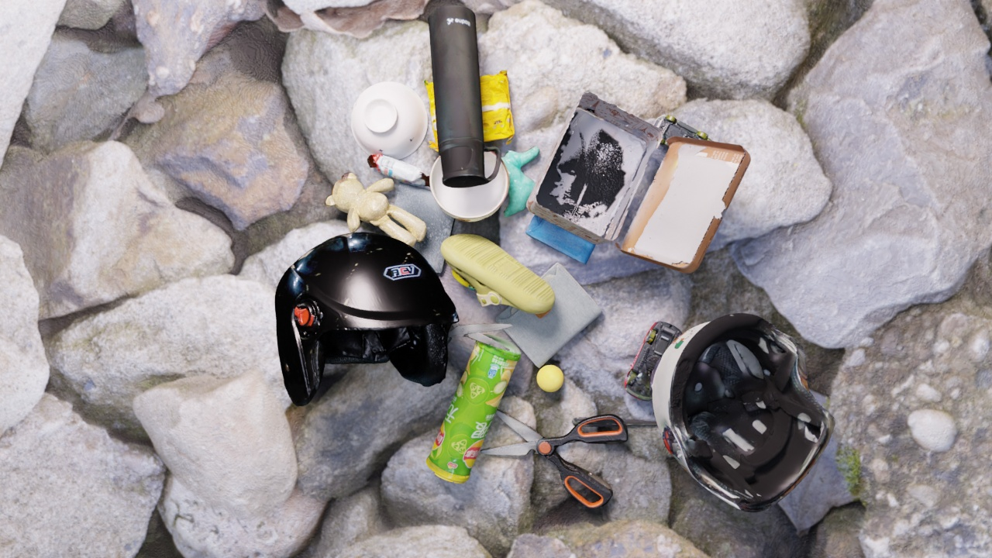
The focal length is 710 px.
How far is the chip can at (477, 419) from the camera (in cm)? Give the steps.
Opposite edges: (501, 341), (442, 479)
Actual span across the view ≈ 22.5 cm
Span in pixels = √((501 − 442)² + (479 − 341)²) = 150 px
Depth = focal length × actual span ÷ span in pixels = 710 × 22.5 ÷ 150 = 106.5 cm
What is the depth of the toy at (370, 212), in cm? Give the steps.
Opposite edges: (325, 202), (426, 226)
Actual span across the view ≈ 15.5 cm
Span in pixels = √((426 − 325)² + (226 − 202)²) = 104 px
Depth = focal length × actual span ÷ span in pixels = 710 × 15.5 ÷ 104 = 105.8 cm
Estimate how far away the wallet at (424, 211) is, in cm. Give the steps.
Opposite edges: (388, 194), (444, 261)
Actual span across the view ≈ 13.3 cm
Span in pixels = √((444 − 388)² + (261 − 194)²) = 87 px
Depth = focal length × actual span ÷ span in pixels = 710 × 13.3 ÷ 87 = 108.5 cm
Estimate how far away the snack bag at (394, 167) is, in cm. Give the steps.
Opposite edges: (367, 159), (428, 181)
Actual span across the view ≈ 9.6 cm
Span in pixels = √((428 − 367)² + (181 − 159)²) = 65 px
Depth = focal length × actual span ÷ span in pixels = 710 × 9.6 ÷ 65 = 104.9 cm
